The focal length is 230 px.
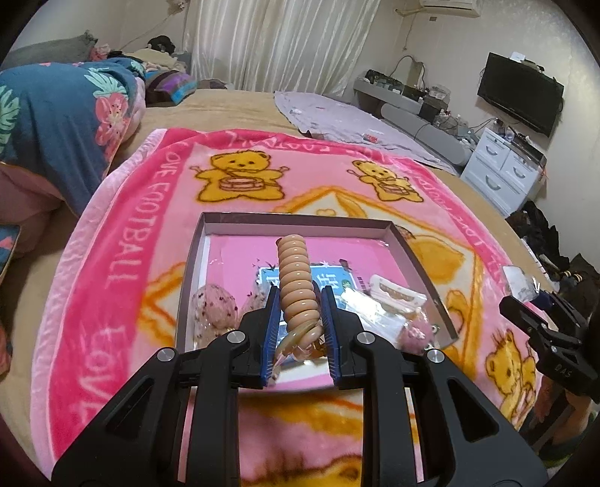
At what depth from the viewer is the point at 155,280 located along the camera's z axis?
0.787ft

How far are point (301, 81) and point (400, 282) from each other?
2695 millimetres

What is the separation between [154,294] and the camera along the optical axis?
227mm

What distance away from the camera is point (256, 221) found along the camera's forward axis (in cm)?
32.1

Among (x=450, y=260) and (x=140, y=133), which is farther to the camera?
(x=140, y=133)

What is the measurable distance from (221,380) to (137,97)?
22.14 inches

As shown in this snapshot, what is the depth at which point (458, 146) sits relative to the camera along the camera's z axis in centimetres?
139.2

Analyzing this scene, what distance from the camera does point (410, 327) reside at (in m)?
0.219

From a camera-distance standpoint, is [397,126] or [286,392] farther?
[397,126]

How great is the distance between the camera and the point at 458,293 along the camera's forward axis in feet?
1.061

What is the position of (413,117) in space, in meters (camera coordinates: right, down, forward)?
(1.072, -1.138, 1.766)

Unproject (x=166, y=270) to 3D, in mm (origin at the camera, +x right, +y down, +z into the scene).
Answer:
(-167, 40, 255)

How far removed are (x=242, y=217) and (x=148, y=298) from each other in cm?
16.7

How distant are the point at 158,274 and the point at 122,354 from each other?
4.47 inches

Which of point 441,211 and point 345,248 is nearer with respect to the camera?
point 345,248

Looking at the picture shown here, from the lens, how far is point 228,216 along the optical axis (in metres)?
0.307

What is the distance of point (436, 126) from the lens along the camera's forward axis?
1.715m
